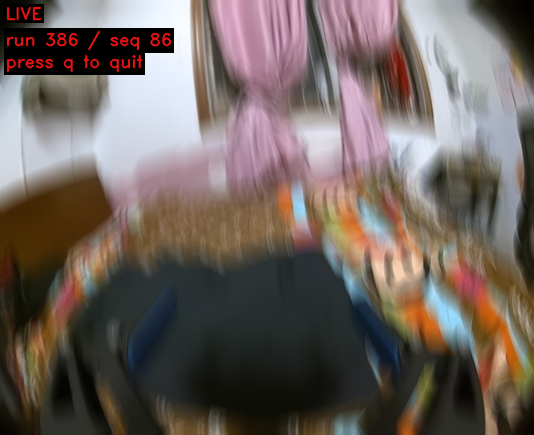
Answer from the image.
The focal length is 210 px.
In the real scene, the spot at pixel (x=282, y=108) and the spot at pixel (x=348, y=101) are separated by 41.8 cm, point to point.
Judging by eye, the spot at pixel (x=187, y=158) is 119.1 cm from the camera.
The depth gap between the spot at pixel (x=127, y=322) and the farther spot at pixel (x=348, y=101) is 77.1 cm.
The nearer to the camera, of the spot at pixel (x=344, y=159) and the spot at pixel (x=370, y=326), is the spot at pixel (x=370, y=326).
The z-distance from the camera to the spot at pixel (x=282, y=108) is 107.9 cm.
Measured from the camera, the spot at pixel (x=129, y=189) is 124.4 cm away.
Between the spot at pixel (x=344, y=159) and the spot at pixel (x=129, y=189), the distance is 151.0 cm.
